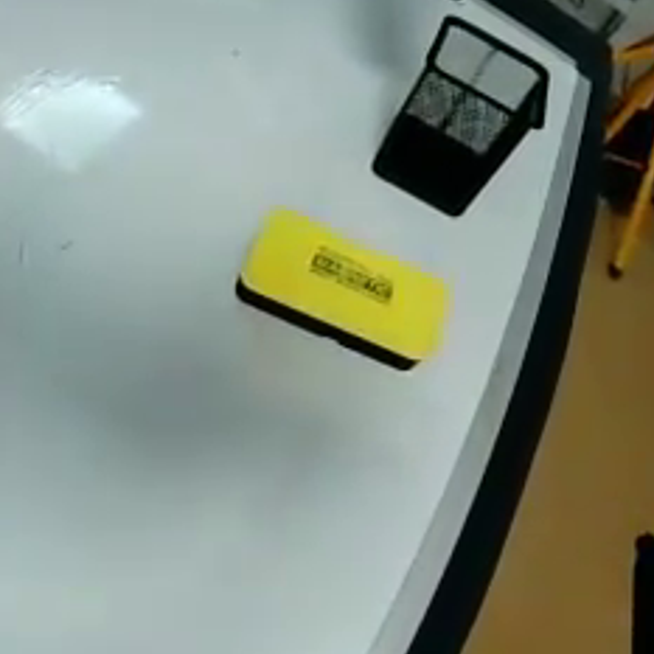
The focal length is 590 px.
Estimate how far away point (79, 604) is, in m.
0.216
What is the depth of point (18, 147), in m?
0.325
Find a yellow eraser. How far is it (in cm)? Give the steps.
Pixel: (327, 284)
Endpoints: (251, 248), (439, 335)
Span in pixels = sqrt((439 - 251)^2 + (335 - 248)^2) = 207 px
True span: about 11.0 cm
Distance = focal length * true span / span in pixels = 590 * 11.0 / 207 = 31.4 cm
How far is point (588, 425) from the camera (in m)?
1.328
